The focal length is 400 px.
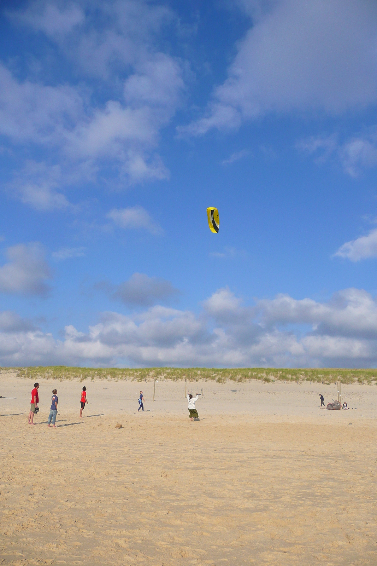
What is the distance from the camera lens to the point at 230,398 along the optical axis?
3177 centimetres

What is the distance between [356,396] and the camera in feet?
104

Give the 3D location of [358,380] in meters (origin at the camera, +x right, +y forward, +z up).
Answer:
(15.82, 37.00, -9.01)

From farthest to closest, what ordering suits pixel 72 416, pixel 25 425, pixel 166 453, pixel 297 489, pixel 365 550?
1. pixel 72 416
2. pixel 25 425
3. pixel 166 453
4. pixel 297 489
5. pixel 365 550

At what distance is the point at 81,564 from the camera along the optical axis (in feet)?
14.1

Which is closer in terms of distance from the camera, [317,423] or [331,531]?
[331,531]

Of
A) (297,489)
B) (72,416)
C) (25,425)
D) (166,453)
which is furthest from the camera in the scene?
(72,416)

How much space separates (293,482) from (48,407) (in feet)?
74.7

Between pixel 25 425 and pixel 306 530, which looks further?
pixel 25 425

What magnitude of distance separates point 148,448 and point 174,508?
555cm

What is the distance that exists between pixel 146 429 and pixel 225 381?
79.6ft

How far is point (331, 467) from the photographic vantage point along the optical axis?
9.65 m

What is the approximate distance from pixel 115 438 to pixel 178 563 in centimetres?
927

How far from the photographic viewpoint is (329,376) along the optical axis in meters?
38.0

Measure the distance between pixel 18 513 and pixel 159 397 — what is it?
92.4 ft

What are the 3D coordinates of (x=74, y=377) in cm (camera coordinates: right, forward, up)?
(-1258, 4378, -1035)

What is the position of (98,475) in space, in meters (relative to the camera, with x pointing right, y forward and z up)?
(-1.85, 8.16, -3.95)

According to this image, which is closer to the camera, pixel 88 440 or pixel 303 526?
pixel 303 526

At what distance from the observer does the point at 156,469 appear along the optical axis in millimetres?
8891

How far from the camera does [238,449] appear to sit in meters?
11.8

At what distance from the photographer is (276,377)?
1542 inches

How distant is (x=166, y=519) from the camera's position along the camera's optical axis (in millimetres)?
5844

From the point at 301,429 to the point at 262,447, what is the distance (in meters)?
5.39
